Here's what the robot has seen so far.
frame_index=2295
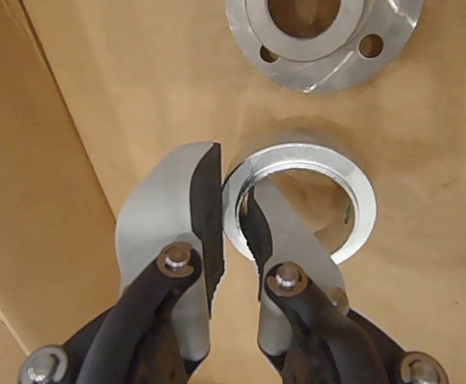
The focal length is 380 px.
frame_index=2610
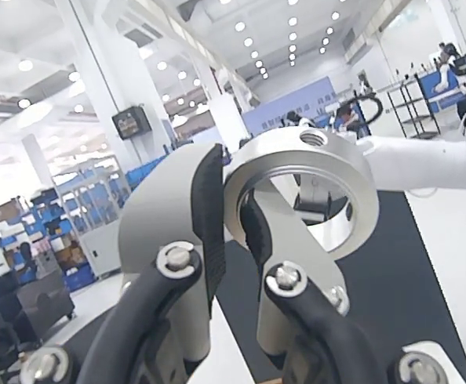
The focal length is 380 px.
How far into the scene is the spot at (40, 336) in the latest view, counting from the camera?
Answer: 421.0 centimetres
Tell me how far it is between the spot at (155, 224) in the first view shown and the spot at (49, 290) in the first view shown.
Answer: 11.1 centimetres
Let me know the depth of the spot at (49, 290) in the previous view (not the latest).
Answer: 17.5 centimetres
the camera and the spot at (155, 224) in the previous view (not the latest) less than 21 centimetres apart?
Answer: yes
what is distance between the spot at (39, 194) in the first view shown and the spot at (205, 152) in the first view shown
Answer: 9.8 centimetres
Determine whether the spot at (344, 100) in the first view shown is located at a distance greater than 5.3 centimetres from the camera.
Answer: yes
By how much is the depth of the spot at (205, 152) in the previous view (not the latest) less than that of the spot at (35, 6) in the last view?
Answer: 474.2 centimetres
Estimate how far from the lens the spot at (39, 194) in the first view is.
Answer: 16.7 centimetres
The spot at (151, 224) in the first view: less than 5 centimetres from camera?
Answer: no
